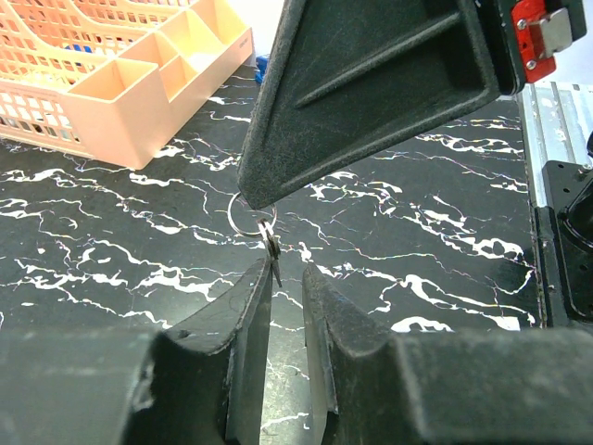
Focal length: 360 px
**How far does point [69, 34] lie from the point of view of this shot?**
51.9 cm

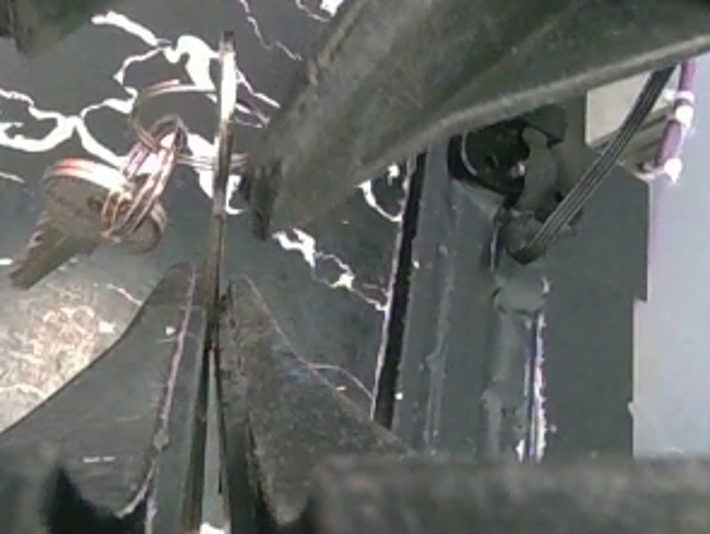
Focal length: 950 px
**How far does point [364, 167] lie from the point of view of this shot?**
10.3 cm

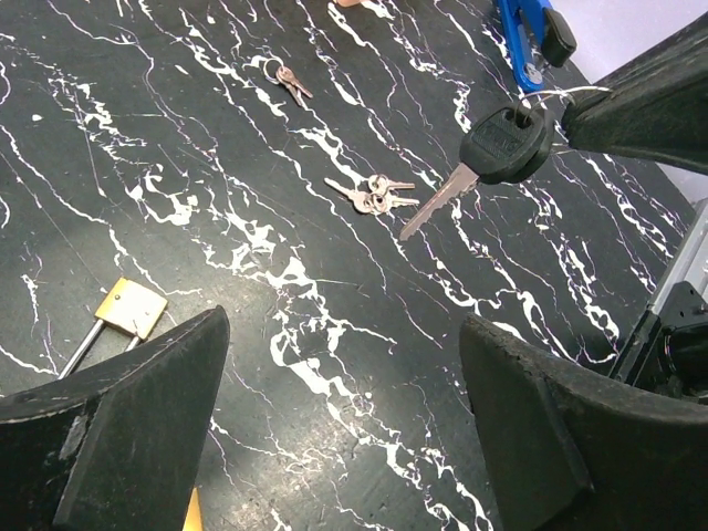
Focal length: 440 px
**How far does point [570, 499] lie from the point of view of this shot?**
7.5 cm

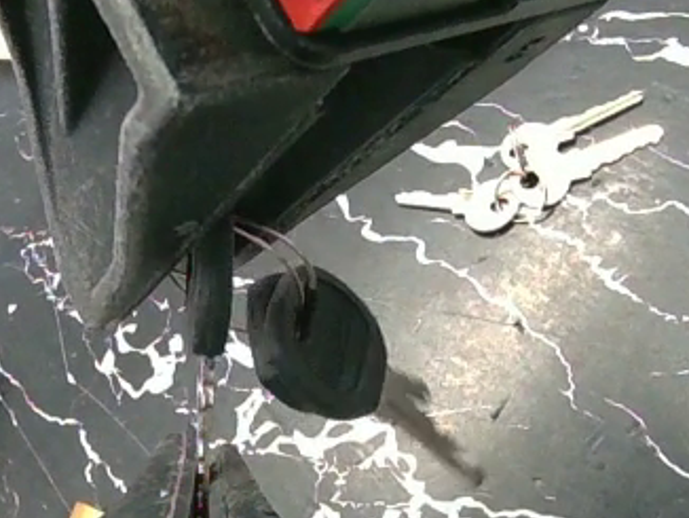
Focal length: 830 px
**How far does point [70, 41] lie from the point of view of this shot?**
10.2 cm

